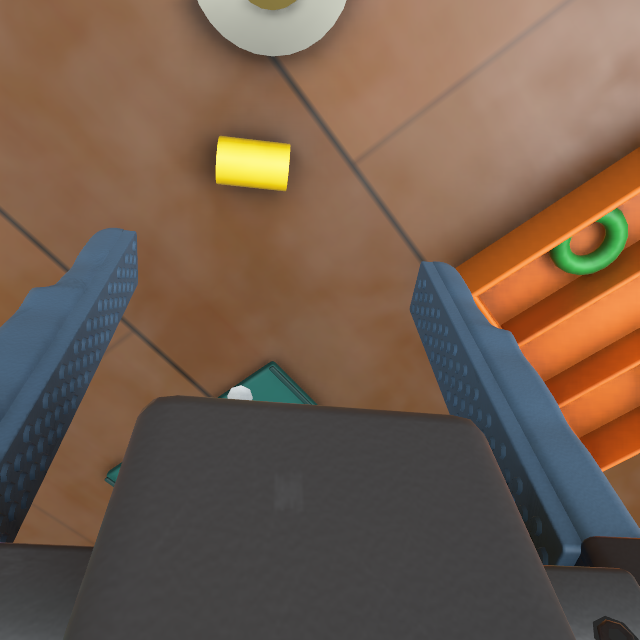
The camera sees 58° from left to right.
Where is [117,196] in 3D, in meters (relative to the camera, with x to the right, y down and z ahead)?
(-0.092, -0.056, 0.261)

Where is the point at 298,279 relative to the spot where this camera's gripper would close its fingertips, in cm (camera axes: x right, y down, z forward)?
(0.1, -0.6, 11.9)

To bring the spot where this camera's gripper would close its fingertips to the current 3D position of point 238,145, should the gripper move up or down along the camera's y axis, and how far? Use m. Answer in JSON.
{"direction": "up", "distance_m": 0.058}

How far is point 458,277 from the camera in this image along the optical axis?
0.160 metres

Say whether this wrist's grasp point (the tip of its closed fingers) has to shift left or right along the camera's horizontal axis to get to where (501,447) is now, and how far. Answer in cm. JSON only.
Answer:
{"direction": "right", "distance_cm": 4.5}

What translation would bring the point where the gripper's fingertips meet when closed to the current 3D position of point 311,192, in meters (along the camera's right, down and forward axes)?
(0.008, -0.045, 0.097)

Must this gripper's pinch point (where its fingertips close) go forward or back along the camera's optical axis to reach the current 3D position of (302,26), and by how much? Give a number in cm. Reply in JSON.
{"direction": "forward", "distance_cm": 5.1}

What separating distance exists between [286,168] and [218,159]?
0.092 ft

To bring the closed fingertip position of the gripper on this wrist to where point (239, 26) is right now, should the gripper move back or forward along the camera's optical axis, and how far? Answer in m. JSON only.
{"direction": "forward", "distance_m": 0.050}

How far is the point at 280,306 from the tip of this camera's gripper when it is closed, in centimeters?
12.7

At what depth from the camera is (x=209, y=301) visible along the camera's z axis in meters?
0.291

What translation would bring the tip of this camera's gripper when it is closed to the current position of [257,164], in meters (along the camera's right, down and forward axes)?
(-0.014, -0.050, 0.070)

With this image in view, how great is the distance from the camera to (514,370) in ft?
0.396

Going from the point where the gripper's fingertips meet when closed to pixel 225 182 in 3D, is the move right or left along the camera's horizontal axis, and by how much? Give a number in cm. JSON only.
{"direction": "left", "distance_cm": 2.9}

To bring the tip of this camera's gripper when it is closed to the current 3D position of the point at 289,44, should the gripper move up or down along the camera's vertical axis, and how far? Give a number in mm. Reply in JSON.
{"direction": "up", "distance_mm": 93}

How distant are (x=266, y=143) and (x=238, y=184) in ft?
0.068

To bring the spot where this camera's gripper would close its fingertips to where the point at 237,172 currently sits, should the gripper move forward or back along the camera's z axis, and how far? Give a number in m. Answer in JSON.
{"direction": "forward", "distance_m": 0.071}

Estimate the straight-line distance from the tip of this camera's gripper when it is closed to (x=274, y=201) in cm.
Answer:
10.7

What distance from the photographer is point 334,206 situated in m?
0.269

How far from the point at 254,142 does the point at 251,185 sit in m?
0.018
